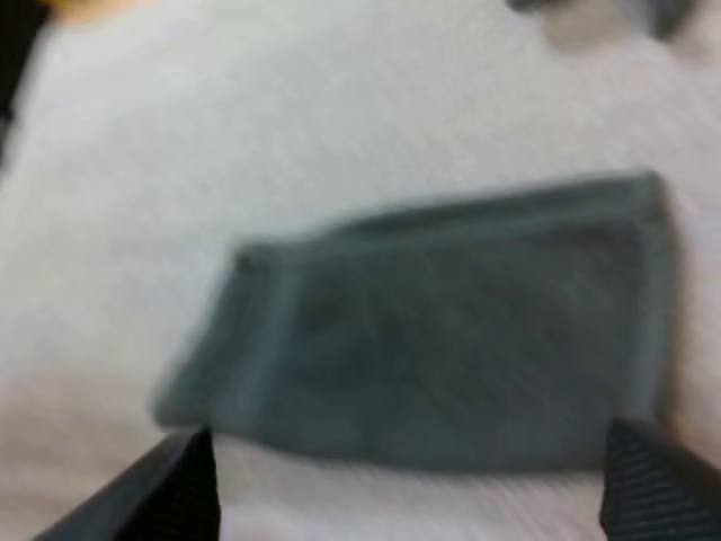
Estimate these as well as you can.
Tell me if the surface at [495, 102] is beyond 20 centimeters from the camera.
Yep
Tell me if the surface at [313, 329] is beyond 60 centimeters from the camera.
Nope
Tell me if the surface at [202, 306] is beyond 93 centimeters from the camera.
Nope
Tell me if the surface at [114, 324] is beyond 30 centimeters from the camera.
Yep
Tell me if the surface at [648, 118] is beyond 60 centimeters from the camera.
Nope
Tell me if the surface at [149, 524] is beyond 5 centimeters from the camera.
Yep
